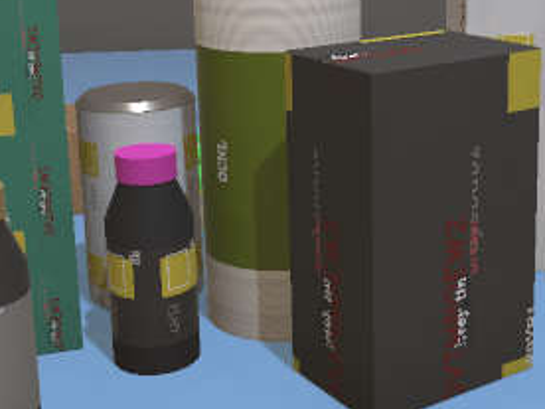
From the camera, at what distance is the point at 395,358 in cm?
47.5

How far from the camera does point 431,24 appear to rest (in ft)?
4.772

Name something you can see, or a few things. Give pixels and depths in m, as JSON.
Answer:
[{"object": "bottle", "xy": [261, 8], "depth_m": 0.512}]

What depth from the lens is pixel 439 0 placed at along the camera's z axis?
1.445 metres

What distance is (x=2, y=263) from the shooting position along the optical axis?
1.477 ft

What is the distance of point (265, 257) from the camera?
55.3 cm
